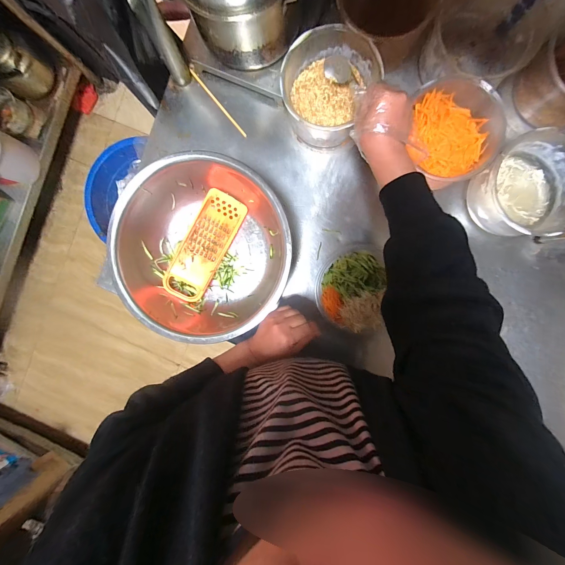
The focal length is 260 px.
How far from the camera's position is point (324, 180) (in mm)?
561

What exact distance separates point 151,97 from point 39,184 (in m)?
1.20

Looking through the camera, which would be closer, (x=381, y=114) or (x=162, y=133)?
(x=381, y=114)

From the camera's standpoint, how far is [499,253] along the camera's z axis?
54.7 cm

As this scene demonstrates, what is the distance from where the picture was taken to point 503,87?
20.57 inches

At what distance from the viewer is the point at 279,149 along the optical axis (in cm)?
56.7

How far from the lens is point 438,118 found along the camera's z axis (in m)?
0.48

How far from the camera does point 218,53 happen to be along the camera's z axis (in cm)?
50.0

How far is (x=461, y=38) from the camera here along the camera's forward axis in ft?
1.71

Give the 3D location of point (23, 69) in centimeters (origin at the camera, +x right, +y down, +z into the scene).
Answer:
(-107.8, -88.7, 109.9)

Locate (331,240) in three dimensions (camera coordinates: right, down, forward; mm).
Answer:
(105, -89, 566)

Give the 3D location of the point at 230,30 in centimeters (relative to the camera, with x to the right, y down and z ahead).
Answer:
(-8.8, -43.2, 45.2)

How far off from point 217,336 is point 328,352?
0.25 meters

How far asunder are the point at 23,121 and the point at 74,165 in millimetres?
241

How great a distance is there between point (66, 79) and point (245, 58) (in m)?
1.31

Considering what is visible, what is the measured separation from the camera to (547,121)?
1.647 ft

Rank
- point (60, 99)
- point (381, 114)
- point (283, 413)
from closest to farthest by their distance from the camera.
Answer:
point (283, 413) → point (381, 114) → point (60, 99)

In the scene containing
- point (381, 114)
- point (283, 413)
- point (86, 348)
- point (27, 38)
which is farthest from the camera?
point (86, 348)

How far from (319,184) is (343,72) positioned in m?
0.20

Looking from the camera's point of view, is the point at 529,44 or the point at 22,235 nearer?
the point at 529,44

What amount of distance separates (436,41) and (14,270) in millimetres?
1944

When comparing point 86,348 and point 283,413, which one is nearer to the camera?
point 283,413

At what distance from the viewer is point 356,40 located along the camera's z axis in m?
0.46
